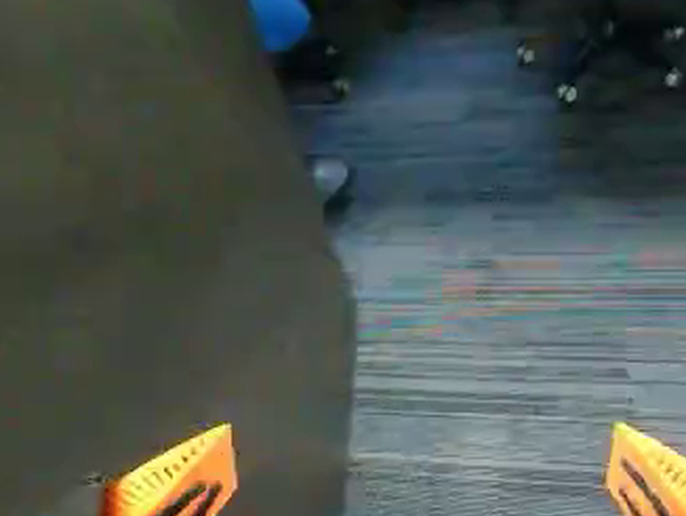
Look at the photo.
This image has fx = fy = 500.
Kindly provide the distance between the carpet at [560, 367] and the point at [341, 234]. approximately 0.778 m
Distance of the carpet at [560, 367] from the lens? approximately 1.065 m
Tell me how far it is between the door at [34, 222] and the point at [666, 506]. approximately 0.379 m
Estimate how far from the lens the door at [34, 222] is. approximately 0.355 m
